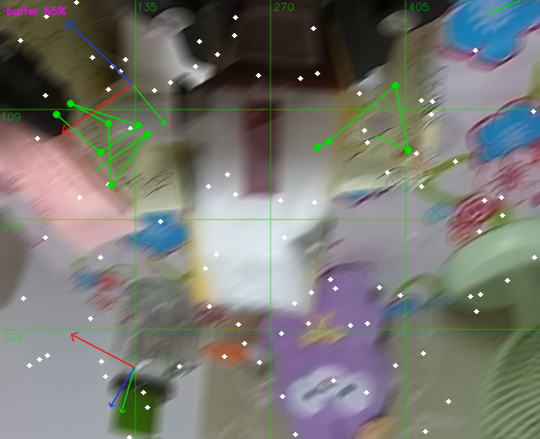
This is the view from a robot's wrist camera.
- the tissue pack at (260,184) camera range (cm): 6.3
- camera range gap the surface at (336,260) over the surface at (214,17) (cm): 38.1
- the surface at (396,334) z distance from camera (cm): 54.7
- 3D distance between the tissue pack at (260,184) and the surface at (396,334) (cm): 53.9
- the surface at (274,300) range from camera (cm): 7.8
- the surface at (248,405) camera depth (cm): 53.2
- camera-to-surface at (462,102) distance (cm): 28.9
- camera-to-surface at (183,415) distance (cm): 54.1
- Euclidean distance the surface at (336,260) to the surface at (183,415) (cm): 30.9
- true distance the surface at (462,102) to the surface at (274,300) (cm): 27.5
